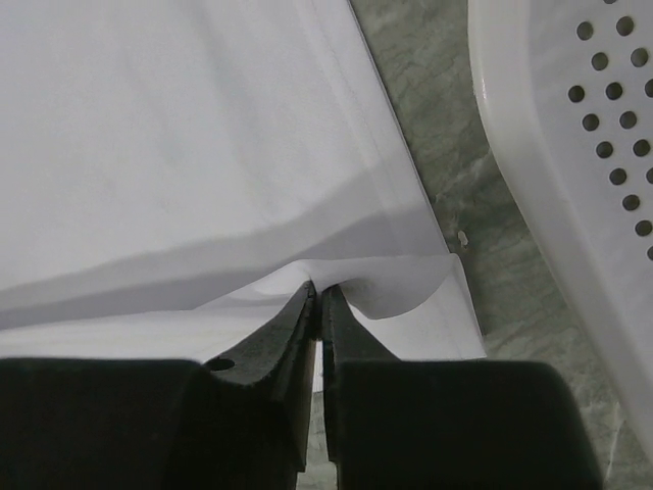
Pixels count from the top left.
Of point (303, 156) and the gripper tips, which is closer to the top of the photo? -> Point (303, 156) is nearer the top of the photo than the gripper tips.
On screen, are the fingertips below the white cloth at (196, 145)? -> Yes.
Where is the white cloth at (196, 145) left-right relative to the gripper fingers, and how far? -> Should be 2.4 inches left.
